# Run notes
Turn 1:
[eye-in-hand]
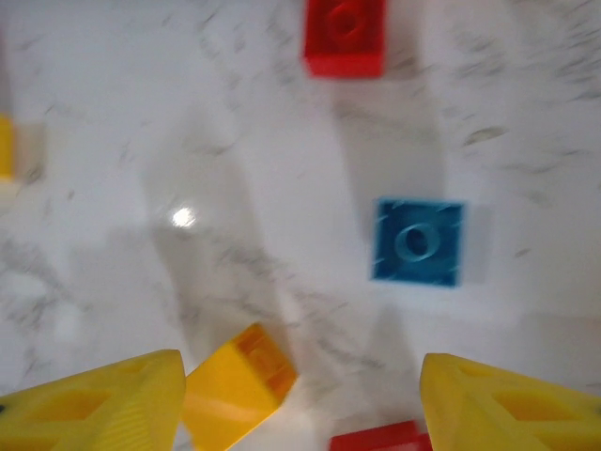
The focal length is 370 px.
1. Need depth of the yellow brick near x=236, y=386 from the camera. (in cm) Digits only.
14.0
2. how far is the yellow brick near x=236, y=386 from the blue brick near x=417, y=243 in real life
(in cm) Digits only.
8.7
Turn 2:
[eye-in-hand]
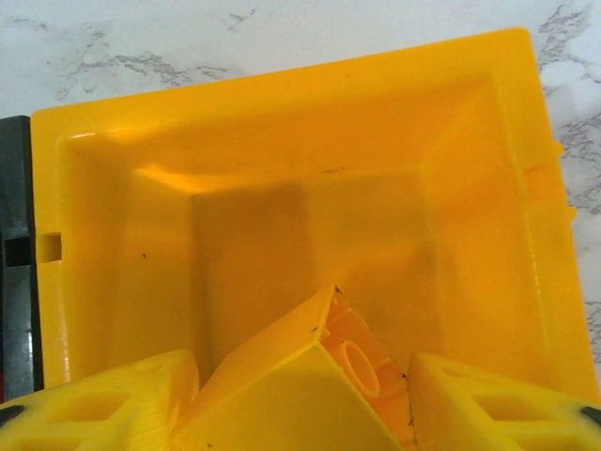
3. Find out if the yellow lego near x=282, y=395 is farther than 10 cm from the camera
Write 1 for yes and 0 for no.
0
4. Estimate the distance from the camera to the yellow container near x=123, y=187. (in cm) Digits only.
11.0
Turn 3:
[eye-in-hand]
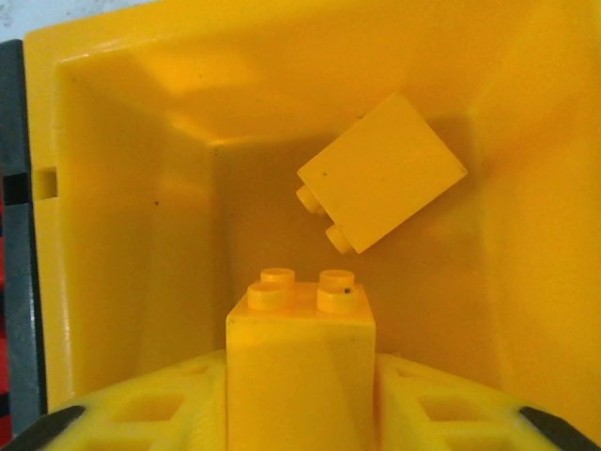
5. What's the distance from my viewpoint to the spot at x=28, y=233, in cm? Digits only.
8.3
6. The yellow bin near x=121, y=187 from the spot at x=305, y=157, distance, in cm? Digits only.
6.9
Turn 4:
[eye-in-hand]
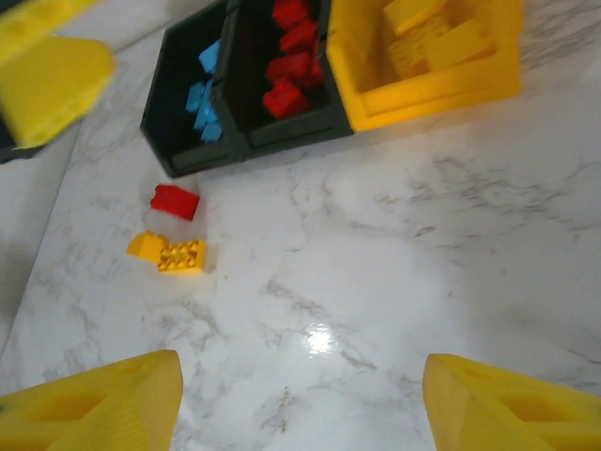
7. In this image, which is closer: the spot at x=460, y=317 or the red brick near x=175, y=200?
spot at x=460, y=317
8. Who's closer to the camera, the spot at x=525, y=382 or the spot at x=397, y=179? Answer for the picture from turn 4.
spot at x=525, y=382
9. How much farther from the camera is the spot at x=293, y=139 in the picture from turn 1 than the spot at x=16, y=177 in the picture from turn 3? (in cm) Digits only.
8.3
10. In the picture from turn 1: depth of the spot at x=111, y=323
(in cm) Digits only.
18.8
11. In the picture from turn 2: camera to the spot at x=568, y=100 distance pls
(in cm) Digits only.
15.1
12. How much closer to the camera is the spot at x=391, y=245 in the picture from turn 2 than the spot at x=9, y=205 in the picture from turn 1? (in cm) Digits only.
5.0
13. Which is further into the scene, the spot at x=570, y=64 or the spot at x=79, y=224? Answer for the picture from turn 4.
spot at x=79, y=224
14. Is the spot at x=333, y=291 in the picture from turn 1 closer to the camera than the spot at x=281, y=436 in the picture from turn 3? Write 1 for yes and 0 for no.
0
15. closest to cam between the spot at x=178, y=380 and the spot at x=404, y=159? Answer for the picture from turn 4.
spot at x=178, y=380
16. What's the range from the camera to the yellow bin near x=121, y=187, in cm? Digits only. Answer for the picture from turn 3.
9.9
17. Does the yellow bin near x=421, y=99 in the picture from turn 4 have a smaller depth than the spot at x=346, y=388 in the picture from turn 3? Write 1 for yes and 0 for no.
0
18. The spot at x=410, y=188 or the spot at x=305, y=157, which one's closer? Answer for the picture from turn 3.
spot at x=410, y=188
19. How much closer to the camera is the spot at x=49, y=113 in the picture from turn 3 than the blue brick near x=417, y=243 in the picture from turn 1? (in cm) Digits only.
5.5
